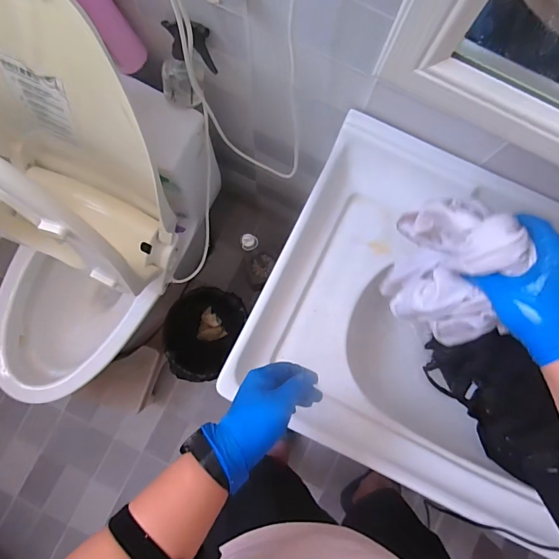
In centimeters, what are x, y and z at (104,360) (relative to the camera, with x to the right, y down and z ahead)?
(-44.6, 20.6, 100.7)

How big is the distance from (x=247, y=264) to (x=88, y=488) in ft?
3.15

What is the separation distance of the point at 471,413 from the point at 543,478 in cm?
41.6

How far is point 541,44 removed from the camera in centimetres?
87.6

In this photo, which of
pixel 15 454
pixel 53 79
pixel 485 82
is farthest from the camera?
pixel 15 454

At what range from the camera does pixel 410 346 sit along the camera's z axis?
787 mm

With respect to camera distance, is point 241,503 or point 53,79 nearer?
point 53,79

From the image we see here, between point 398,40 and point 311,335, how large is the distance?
0.44 metres

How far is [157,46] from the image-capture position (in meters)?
0.72

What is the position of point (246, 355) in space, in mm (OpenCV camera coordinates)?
(-52, 117, 611)

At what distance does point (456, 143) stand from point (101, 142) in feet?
1.90

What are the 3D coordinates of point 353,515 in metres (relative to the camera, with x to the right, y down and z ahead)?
(0.260, 0.830, 1.391)

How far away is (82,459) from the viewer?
138.1 cm

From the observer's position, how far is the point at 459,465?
0.61 m

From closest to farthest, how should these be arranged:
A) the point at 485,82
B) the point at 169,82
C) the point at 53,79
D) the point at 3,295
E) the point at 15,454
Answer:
the point at 485,82 < the point at 53,79 < the point at 169,82 < the point at 3,295 < the point at 15,454

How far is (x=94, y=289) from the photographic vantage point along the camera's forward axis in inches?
47.02

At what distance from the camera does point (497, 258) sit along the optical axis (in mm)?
397

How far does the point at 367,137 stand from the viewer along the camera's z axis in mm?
636

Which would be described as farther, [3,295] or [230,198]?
[230,198]

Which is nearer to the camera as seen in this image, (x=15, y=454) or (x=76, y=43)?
(x=76, y=43)

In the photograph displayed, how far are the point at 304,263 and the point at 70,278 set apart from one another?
2.622 feet

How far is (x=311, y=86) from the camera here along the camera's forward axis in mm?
619

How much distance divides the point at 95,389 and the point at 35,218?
2.966ft
